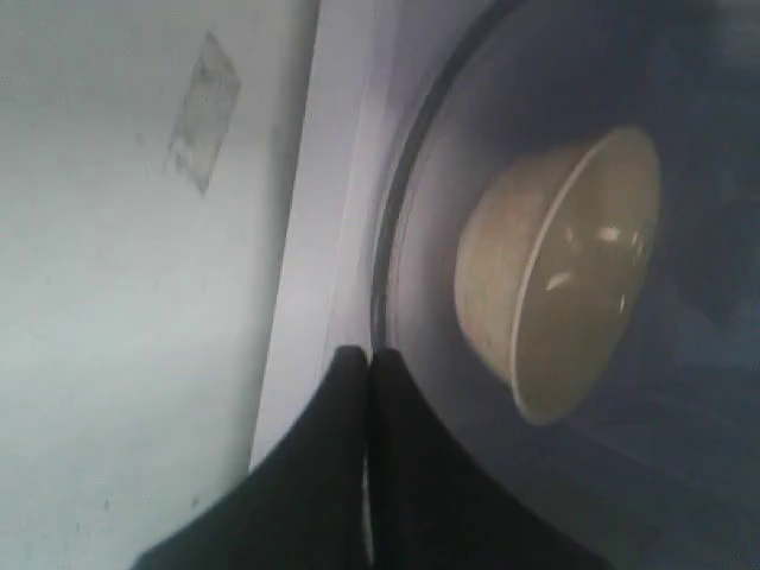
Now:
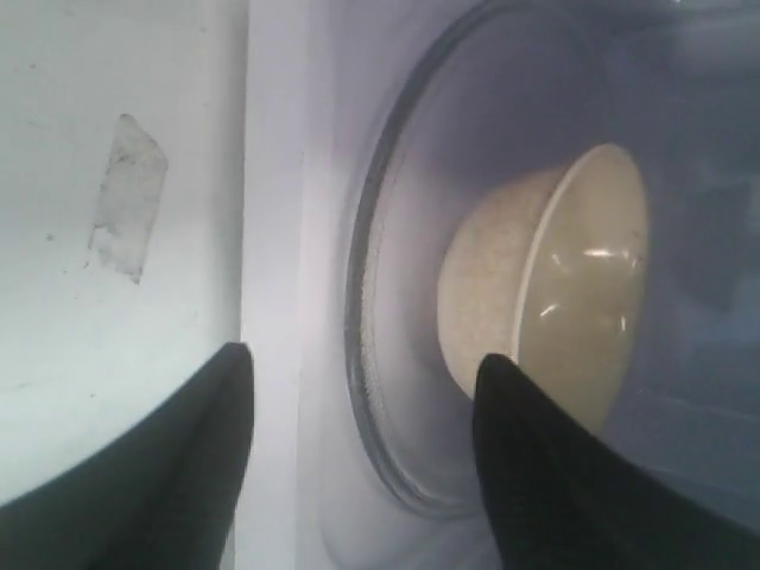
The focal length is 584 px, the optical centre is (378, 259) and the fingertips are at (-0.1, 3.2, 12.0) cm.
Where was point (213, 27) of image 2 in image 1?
out of view
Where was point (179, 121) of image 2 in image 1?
[255, 48]
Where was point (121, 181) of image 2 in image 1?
[200, 96]
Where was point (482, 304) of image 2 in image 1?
[497, 259]
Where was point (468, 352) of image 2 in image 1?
[478, 303]
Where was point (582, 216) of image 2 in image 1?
[599, 192]
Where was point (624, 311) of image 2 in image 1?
[624, 293]
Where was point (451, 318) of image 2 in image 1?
[468, 269]
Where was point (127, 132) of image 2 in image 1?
[210, 51]
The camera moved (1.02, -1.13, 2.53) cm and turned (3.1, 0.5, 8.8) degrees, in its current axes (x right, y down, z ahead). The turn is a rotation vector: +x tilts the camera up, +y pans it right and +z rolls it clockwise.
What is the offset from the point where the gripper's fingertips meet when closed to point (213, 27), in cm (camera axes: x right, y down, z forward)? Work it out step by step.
In image 1: out of view, so can't triangulate
Estimated depth ≈ 22.0 cm
Right of the camera = (x - centre x) · depth / focal length = (213 - 378) · 22.0 / 584 = -6.2 cm
Down from the camera = (y - centre y) · depth / focal length = (27 - 259) · 22.0 / 584 = -8.7 cm
Offset = (right, down, depth) - fingertips = (-6.2, -8.7, 22.0) - (-0.1, 3.2, 12.0) = (-6.1, -11.9, 10.0) cm
Would the fingertips close on that exact spot? no
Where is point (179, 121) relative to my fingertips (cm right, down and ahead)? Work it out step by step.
In image 1: (255, 48)
Lens distortion: small
Corrected for the turn = (255, 48) rotated by (-3.1, -0.5, -8.8) degrees = (224, 104)
Parallax in x = 224 - 179 = 45 px
Pixels from centre = 224 - 378 = -154 px
Depth = (focal length · move right - pixels from centre · move ahead) / parallax = (584 · 1.02 - (-154) · 2.53) / 45 = (595.68 - (-389.62)) / 45 = 985.3 / 45 = 21.9 cm
Right of the camera = (x - centre x) · depth / focal length = (179 - 378) · 21.9 / 584 = -7.5 cm
Down from the camera = (y - centre y) · depth / focal length = (121 - 259) · 21.9 / 584 = -5.2 cm
Offset = (right, down, depth) - fingertips = (-7.5, -5.2, 21.9) - (-0.1, 3.2, 12.0) = (-7.4, -8.4, 9.9) cm
Would the fingertips close on that exact spot? no
